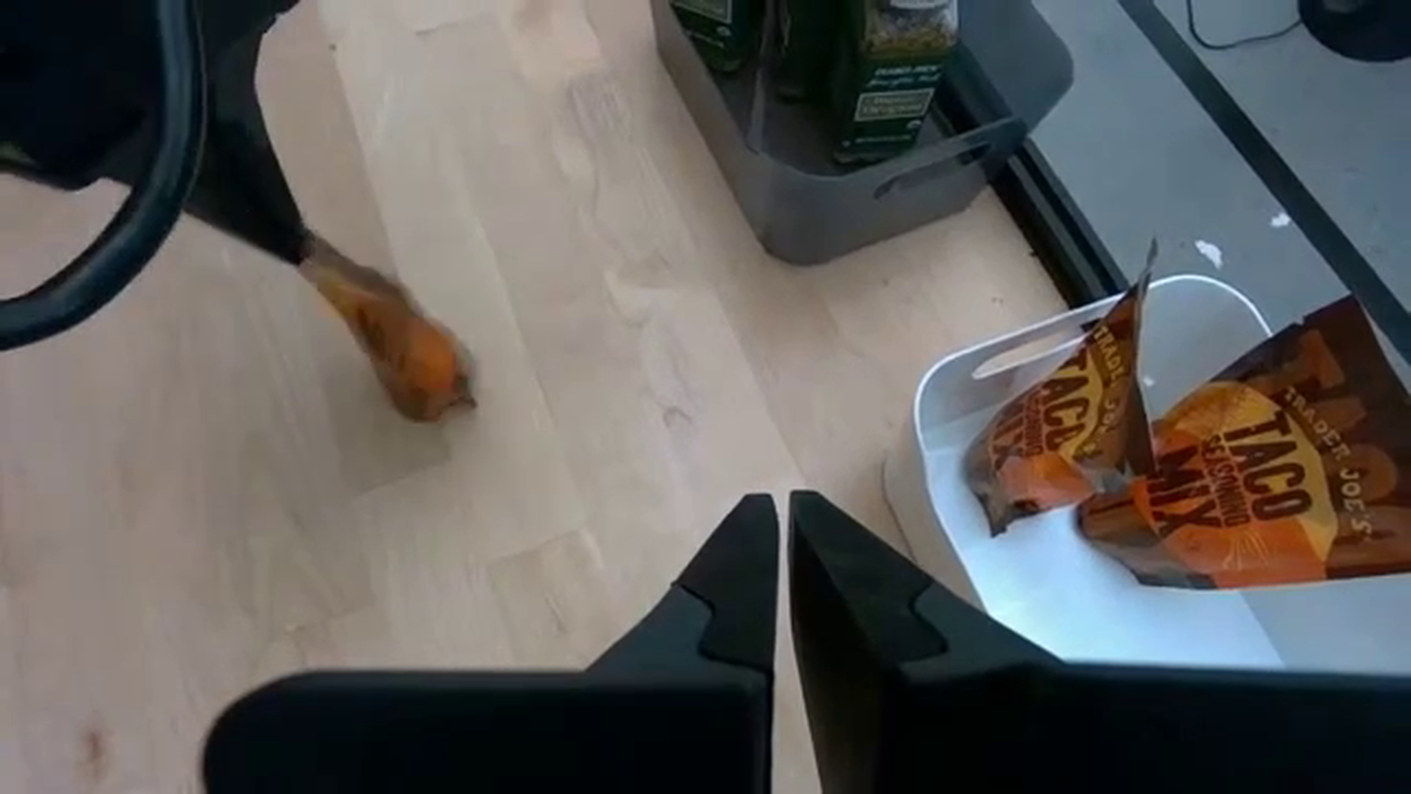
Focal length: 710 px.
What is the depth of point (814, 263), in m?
0.35
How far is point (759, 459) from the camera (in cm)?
32.0
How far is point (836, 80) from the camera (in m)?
0.34
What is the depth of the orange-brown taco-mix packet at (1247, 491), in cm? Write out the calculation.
Physical size ≈ 7.6 cm
Edge pixels: (1237, 360), (1254, 582)
Size in pixels = √((1254 − 1237)² + (582 − 360)²) = 223 px
Distance from the camera = focal length × physical size ÷ size in pixels = 710 × 7.6 ÷ 223 = 24.2 cm
